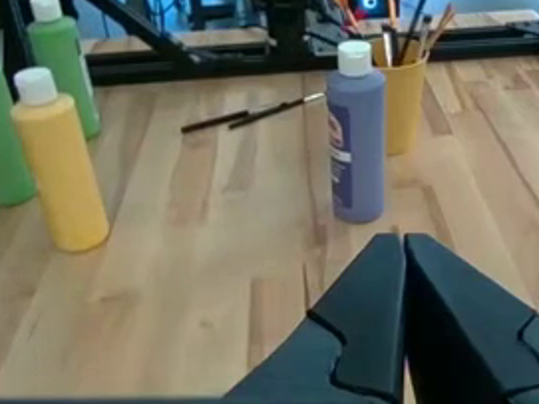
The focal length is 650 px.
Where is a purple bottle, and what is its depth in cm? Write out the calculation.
Position in the image: (359, 82)
Opposite edges: (331, 132), (384, 132)
Size in pixels = 384 - 331 = 53 px
True size ≈ 4.6 cm
Distance = focal length × true size / size in pixels = 650 × 4.6 / 53 = 56.4 cm
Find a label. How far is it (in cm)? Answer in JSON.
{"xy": [341, 120], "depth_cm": 54.3}
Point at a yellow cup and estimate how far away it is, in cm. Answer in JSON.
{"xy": [406, 78], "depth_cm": 64.1}
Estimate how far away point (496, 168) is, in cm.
66.4
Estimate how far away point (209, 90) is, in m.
0.851
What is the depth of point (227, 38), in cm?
99.2
